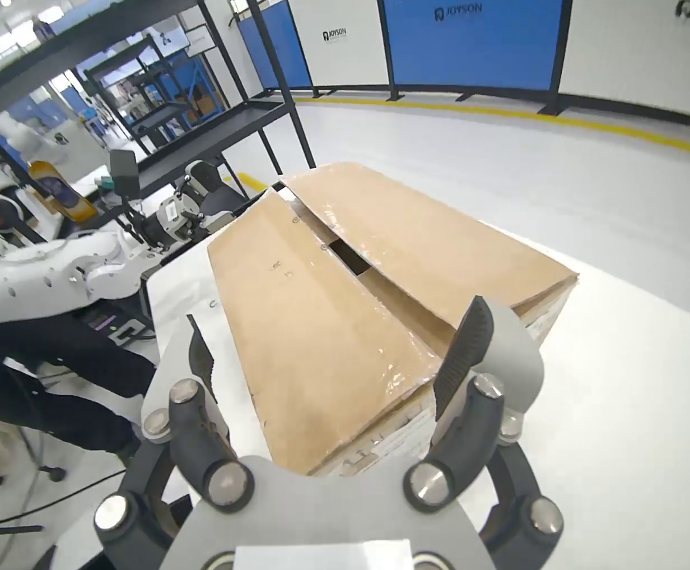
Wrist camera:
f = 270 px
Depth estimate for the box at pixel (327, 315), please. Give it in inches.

Approx. 8.4 inches

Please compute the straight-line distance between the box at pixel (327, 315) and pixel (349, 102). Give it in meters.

Approx. 3.505 meters

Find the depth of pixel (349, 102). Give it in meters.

Approx. 3.058 meters

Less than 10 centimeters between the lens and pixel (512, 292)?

No

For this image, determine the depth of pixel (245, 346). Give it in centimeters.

Approx. 22.7 centimeters

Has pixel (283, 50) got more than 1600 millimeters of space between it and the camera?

Yes

